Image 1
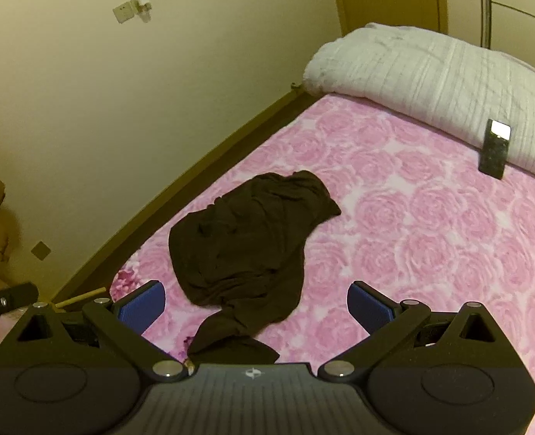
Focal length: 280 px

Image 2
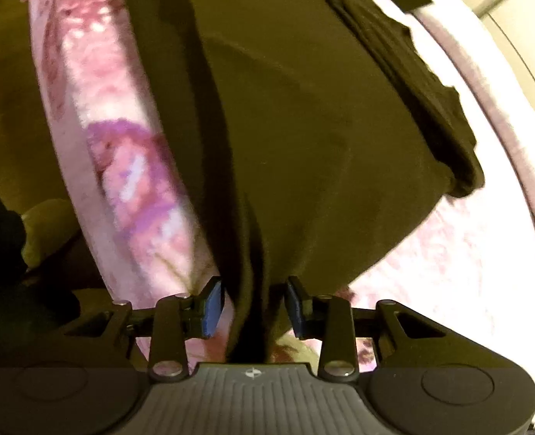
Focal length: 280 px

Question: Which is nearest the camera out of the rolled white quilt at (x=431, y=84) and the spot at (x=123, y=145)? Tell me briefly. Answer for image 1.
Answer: It's the rolled white quilt at (x=431, y=84).

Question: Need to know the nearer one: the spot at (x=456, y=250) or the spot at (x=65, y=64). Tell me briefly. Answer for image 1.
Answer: The nearer one is the spot at (x=456, y=250).

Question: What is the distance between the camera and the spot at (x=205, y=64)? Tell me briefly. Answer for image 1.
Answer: It's 1412 millimetres away.

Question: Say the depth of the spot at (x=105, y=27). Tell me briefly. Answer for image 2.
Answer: Looks like 184 millimetres.

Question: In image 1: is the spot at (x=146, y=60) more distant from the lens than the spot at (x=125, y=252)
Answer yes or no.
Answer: no

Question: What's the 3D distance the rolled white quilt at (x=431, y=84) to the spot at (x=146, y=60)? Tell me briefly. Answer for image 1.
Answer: Roughly 1253 millimetres.

